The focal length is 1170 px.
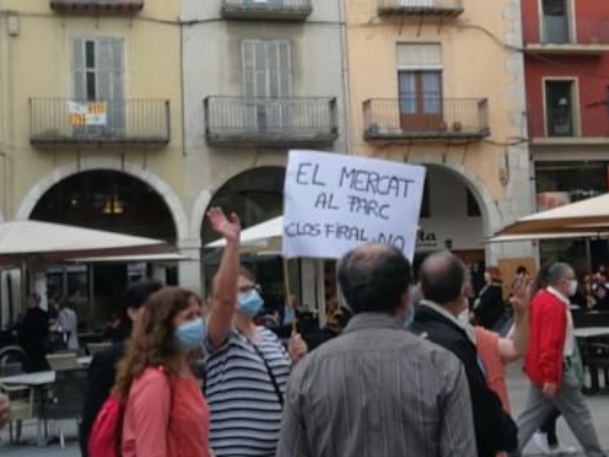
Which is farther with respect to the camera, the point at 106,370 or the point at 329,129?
the point at 329,129

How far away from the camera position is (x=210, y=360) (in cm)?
531

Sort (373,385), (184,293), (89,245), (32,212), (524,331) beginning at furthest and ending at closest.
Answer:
(32,212)
(89,245)
(524,331)
(184,293)
(373,385)

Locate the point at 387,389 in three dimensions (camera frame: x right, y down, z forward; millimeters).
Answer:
(226, 435, 3196)

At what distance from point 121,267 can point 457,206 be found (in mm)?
8697

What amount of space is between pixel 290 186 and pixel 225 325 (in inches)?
56.0

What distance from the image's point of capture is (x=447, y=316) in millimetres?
4673

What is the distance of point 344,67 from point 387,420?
82.5 feet

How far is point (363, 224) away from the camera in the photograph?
21.1 feet

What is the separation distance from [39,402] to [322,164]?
7.27m

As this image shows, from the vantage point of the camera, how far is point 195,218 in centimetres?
2668

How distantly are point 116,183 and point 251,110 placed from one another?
3664 mm

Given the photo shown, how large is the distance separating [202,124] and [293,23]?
332 centimetres

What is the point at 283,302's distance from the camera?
27626 millimetres

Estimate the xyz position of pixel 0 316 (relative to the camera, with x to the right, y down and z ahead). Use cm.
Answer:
(-648, 188, 2534)

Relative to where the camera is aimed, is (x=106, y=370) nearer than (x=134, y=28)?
Yes

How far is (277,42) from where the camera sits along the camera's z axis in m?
27.6

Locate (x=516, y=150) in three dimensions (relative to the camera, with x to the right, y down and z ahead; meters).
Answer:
(5.24, -1.93, 28.74)

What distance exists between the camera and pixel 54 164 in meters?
26.0

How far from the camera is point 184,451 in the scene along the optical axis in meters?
4.37

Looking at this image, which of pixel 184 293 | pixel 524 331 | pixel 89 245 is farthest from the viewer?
pixel 89 245

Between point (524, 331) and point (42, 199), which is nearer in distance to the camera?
point (524, 331)

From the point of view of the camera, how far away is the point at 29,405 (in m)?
13.6
